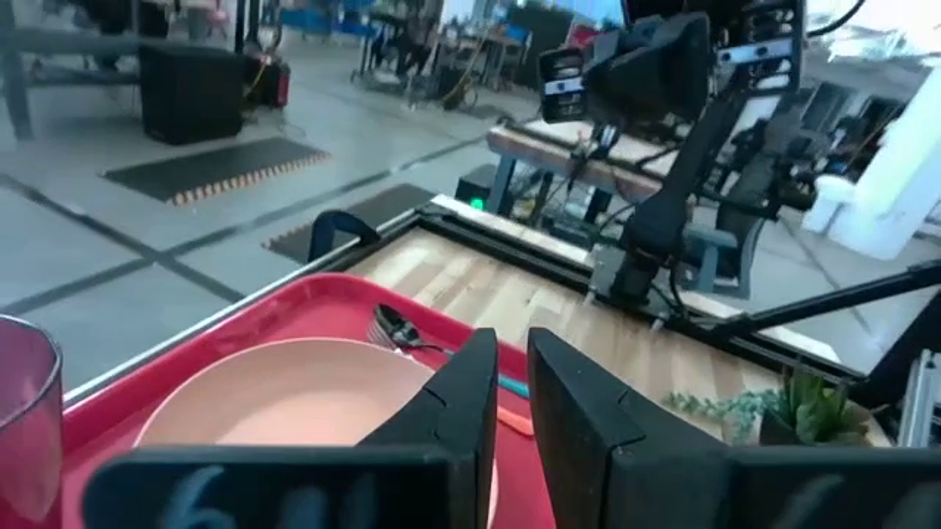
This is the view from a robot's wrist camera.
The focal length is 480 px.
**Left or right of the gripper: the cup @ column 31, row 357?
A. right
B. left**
B

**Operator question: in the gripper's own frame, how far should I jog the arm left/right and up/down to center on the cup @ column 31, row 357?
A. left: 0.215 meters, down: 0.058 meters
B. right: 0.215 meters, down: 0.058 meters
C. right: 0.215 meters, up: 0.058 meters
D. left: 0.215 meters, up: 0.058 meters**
A

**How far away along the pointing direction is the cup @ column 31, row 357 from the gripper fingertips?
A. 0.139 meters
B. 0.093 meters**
B

